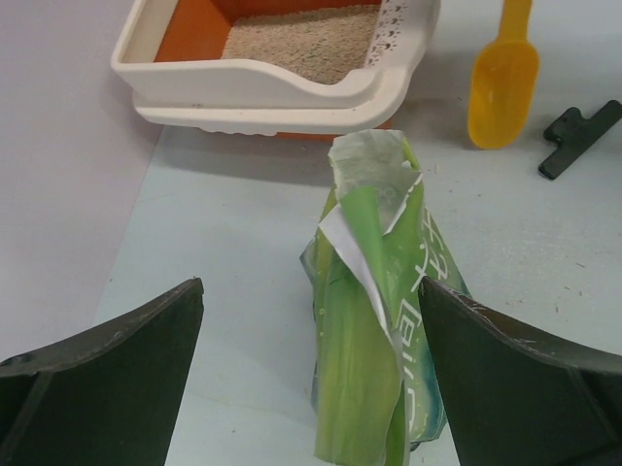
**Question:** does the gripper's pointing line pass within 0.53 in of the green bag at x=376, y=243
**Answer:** No

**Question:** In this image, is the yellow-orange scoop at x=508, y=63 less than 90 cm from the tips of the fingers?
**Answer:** Yes

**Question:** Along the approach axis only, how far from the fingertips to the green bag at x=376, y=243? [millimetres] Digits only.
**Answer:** 22

